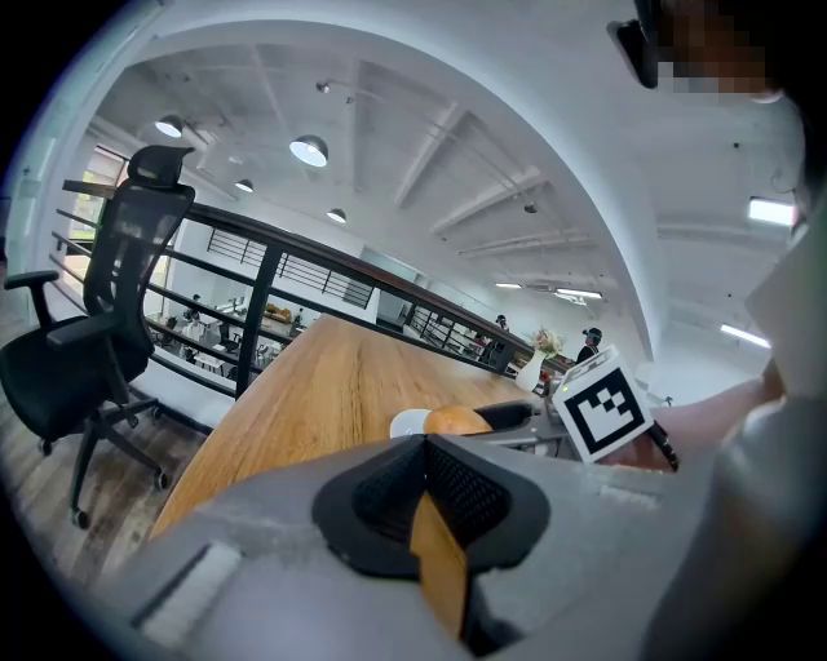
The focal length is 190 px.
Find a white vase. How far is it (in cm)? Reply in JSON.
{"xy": [526, 380], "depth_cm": 82.8}
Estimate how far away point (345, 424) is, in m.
0.211
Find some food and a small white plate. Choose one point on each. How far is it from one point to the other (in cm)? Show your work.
Food: pixel (460, 421), depth ≈ 20.1 cm
Small white plate: pixel (408, 424), depth ≈ 25.3 cm
Gap across the image ≈ 6.5 cm
Depth gap = 25.3 - 20.1 = 5.2 cm
Distance = sqrt(gap across the image^2 + depth gap^2) = sqrt(6.5^2 + 5.2^2) = 8.3 cm
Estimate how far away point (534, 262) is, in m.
4.522
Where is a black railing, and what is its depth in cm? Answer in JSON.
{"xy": [256, 331], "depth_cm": 67.7}
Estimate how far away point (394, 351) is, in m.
0.583
